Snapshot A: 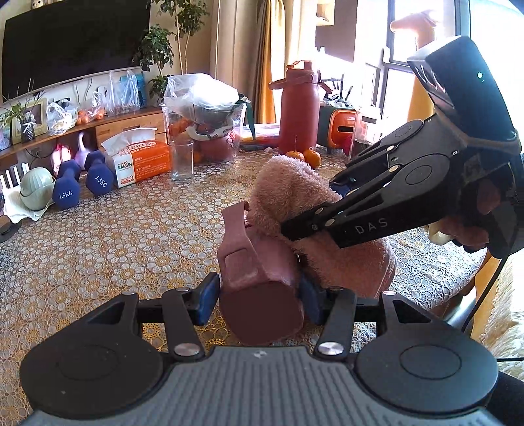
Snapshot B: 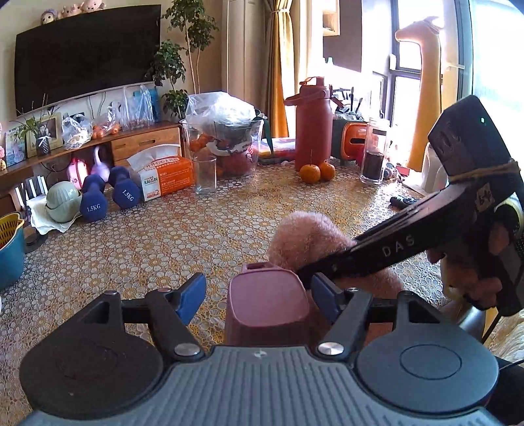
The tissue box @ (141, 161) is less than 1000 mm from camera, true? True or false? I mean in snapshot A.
True.
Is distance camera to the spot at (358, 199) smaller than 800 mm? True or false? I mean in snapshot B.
True.
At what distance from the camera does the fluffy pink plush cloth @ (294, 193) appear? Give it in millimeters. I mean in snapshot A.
The fluffy pink plush cloth @ (294, 193) sits about 185 mm away.
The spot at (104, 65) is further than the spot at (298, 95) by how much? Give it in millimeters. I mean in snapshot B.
683 mm more distance.
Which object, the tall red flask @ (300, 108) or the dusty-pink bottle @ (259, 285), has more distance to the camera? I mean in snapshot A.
The tall red flask is further.
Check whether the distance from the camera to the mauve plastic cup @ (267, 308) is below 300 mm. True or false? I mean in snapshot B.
True.
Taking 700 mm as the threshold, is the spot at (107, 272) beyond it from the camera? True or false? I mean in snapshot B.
False.
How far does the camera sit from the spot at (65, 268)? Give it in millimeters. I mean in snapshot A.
I'd estimate 256 mm.
